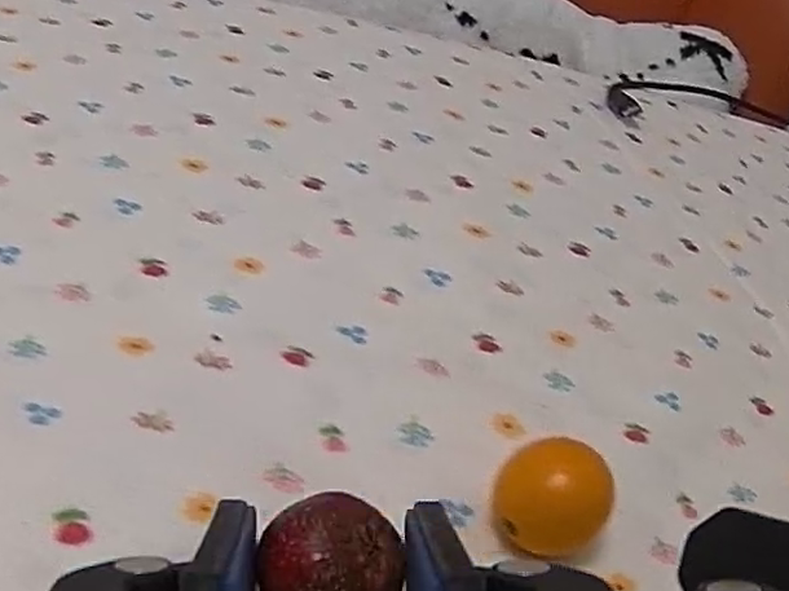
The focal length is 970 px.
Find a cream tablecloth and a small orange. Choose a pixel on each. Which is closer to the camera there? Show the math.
Cream tablecloth: pixel (153, 263), depth ~ 24.4 cm
Small orange: pixel (554, 498), depth ~ 18.8 cm
Depths: 18.8 < 24.4
Closer to the camera: small orange
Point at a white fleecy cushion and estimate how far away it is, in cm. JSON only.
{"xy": [476, 4], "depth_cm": 75.7}
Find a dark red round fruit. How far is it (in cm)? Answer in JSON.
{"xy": [330, 567], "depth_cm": 14.5}
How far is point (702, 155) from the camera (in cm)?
41.9
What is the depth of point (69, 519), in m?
0.174
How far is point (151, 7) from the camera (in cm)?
38.4
